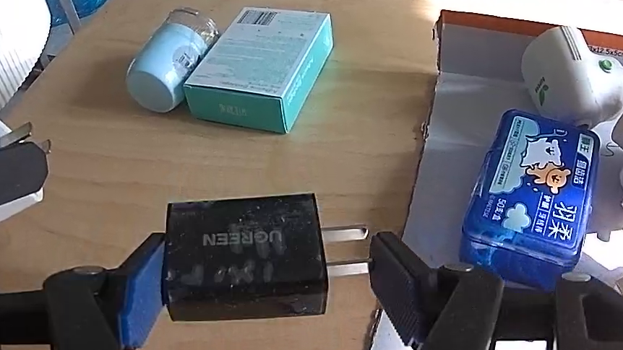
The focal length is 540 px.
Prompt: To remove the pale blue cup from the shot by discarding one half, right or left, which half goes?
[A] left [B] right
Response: A

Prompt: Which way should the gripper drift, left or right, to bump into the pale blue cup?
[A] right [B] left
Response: B

